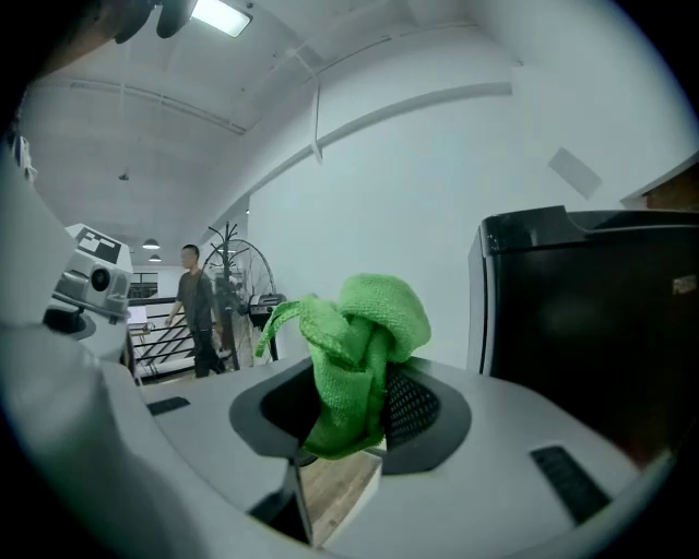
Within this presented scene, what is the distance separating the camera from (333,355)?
0.245 feet

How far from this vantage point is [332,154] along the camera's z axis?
947 millimetres

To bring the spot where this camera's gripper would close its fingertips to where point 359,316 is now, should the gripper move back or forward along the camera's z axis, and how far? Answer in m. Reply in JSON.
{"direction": "back", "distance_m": 0.024}

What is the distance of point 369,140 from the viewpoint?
807mm

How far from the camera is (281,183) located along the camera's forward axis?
122.9cm

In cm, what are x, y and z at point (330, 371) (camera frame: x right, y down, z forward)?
(-1.1, 4.9, 7.6)

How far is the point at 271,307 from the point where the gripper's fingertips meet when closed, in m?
0.846

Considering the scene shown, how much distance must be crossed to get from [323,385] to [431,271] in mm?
683

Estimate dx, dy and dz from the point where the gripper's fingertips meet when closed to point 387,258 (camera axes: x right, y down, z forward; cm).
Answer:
(17.4, -13.2, 65.6)

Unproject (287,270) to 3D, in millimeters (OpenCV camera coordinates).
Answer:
(-458, -35, 1139)

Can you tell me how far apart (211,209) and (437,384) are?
3.391m

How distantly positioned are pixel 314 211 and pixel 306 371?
3.502 ft

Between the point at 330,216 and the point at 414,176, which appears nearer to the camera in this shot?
the point at 414,176

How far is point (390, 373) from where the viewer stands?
0.277 feet

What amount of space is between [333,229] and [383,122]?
71.9cm

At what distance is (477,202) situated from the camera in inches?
21.68

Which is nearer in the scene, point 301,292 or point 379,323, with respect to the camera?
point 379,323

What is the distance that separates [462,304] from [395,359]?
665mm

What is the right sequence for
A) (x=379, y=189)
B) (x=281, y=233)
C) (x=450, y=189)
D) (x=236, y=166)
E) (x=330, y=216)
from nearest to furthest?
(x=450, y=189), (x=379, y=189), (x=330, y=216), (x=281, y=233), (x=236, y=166)

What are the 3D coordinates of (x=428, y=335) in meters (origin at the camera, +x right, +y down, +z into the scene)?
(0.045, 0.036, 0.089)

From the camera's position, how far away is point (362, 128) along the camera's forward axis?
83.0 centimetres

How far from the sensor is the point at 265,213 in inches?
52.49

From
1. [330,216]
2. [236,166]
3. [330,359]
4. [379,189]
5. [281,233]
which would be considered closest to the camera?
[330,359]

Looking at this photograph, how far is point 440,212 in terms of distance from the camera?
2.079 ft

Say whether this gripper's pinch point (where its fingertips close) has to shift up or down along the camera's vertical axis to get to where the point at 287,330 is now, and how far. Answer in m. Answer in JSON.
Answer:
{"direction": "down", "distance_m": 0.353}

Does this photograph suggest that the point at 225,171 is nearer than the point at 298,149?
No

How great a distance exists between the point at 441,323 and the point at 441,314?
3.8cm
